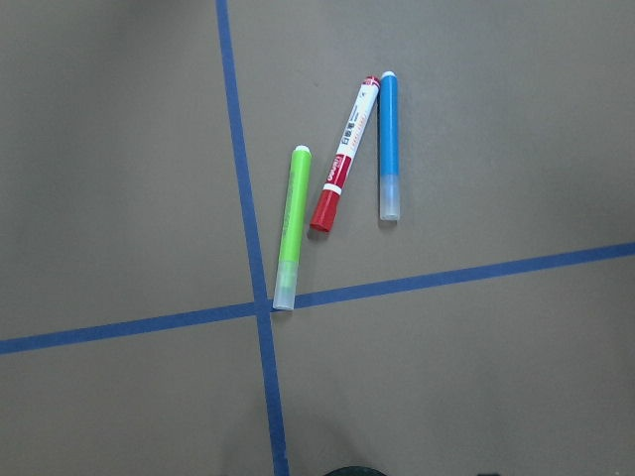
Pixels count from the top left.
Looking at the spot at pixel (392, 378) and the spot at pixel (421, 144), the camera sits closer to the spot at pixel (392, 378).
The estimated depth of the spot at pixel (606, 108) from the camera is 15.8 inches.
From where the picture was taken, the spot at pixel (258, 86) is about 15.8 inches away.
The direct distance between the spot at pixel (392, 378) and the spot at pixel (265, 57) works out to 11.5 inches.
